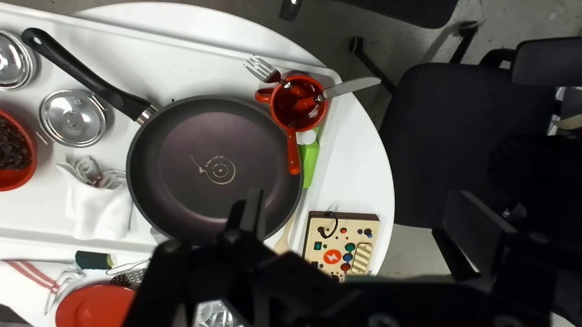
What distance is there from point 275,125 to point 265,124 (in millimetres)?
35

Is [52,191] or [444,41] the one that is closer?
[52,191]

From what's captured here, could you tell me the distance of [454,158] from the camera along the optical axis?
3.116ft

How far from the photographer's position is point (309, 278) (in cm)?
9.0

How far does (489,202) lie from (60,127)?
109.5cm

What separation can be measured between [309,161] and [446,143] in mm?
525

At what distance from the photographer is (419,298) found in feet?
0.298

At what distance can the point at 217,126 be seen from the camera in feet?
1.981

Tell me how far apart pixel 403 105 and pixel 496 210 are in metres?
0.461

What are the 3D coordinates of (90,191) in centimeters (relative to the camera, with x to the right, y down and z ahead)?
(-34.8, 4.7, 57.9)

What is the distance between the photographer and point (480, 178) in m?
0.978

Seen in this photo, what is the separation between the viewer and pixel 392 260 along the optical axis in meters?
1.699

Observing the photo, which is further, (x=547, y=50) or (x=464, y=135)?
(x=464, y=135)

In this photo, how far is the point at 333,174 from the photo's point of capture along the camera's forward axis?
65.4 cm

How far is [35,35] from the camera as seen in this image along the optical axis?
0.451 m

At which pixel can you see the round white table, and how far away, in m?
[359,177], 0.661 m

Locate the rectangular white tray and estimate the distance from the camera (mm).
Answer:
(158, 68), 561 mm

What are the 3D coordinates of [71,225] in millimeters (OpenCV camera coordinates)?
(-440, 123, 670)

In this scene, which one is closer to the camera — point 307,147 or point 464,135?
point 307,147
